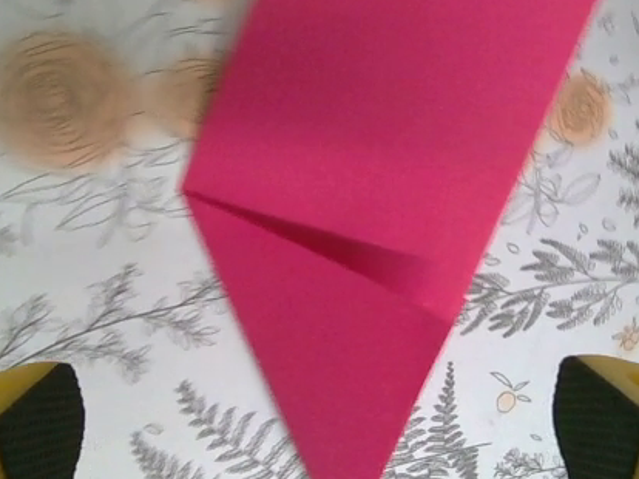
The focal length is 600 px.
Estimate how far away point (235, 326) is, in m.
0.190
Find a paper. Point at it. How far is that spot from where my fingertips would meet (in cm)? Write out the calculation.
Where the fingertips would meet: at (316, 386), depth ≈ 9.4 cm
Paper: at (394, 73), depth ≈ 17.8 cm
Ahead = object depth - fingertip depth = 17.8 - 9.4 = 8.4 cm
Right of the fingertips ≈ 2.5 cm
Down from the fingertips ≈ -6.2 cm
Straight-line distance = √(ahead² + right² + down²) = √(8.4² + 2.5² + (-6.2)²) = 10.7 cm
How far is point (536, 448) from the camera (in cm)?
23.1
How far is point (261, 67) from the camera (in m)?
0.183
